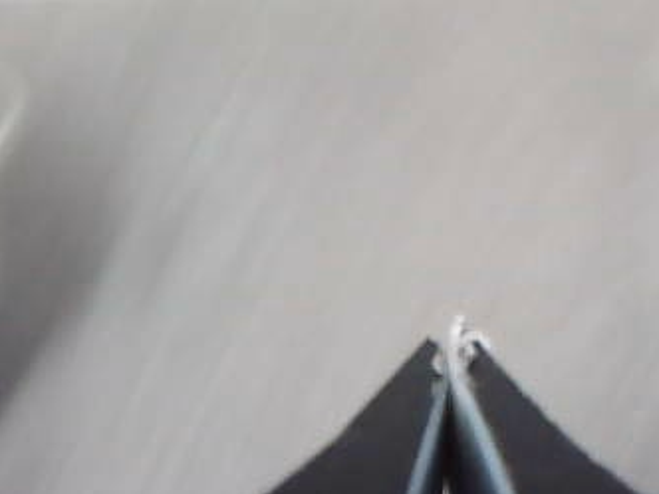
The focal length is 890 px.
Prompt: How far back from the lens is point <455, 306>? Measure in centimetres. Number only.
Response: 45.6

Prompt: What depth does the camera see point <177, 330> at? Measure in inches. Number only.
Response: 18.0

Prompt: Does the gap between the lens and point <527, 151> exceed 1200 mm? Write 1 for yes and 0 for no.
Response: 0

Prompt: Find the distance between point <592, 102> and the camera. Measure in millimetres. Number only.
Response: 583

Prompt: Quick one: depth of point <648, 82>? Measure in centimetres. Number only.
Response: 59.5

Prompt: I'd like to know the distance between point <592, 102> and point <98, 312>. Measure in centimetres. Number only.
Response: 33.7

